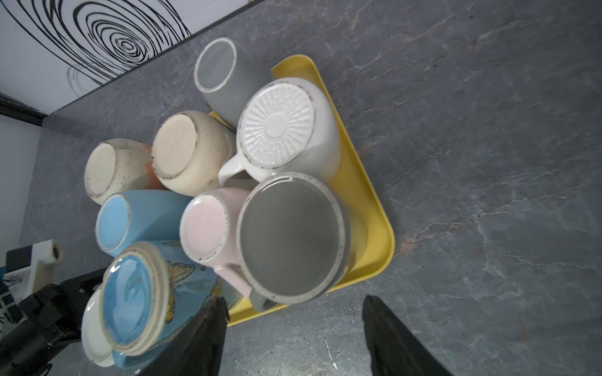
The distance from the camera to point (337, 329) exceeds that to point (268, 199) by 7.1 centimeters.
The distance between the camera and point (377, 209) comes out to 21.6 centimeters.
Point (454, 148) lies at a distance from point (268, 199) of about 18.6 centimeters.
Point (454, 148) sits deeper in the scene than point (148, 292), by 3.8 centimeters.
The scene depth at point (305, 175) is 13.7 centimeters.
